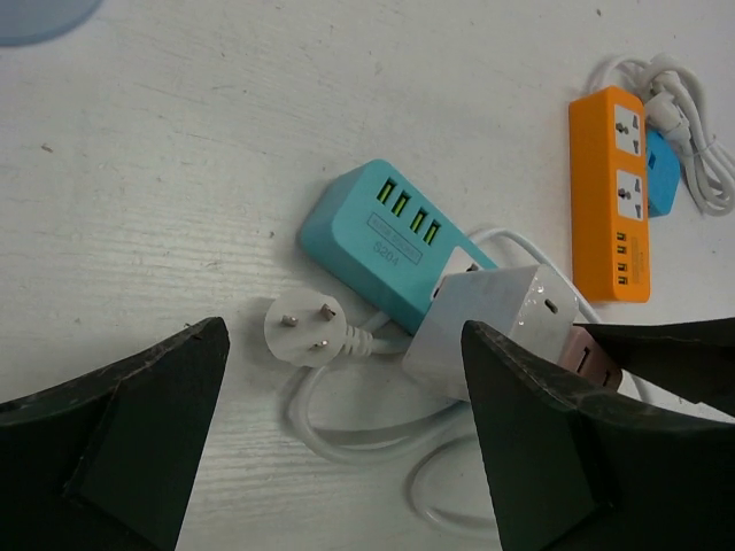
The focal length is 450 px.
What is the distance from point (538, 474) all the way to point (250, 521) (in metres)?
0.160

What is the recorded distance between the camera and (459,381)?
17.9 centimetres

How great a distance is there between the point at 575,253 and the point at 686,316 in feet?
0.577

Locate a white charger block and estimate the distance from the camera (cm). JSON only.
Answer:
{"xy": [455, 308], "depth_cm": 19.9}

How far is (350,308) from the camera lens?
23.6 cm

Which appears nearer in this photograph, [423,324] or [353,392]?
[423,324]

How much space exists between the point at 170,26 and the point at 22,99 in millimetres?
69

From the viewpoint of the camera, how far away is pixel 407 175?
0.262 meters

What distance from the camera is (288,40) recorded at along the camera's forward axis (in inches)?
9.03

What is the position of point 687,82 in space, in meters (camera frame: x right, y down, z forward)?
(0.272, -0.164, 0.369)

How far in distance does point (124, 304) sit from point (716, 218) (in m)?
0.555

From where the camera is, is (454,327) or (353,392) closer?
(454,327)

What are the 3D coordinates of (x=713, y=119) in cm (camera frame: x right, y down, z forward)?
(38.5, -17.3, 48.4)

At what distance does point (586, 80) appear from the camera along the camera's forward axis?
1.195ft

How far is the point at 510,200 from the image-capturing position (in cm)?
30.5

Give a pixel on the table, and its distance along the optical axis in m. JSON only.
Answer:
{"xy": [173, 138], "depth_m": 0.197}

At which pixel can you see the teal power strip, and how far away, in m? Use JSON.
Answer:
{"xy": [368, 230], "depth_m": 0.205}

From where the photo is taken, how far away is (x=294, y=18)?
0.232 m

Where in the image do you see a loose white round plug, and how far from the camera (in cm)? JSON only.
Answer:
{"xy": [296, 327], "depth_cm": 19.9}

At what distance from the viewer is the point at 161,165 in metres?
0.194

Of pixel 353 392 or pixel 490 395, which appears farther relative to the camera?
pixel 353 392
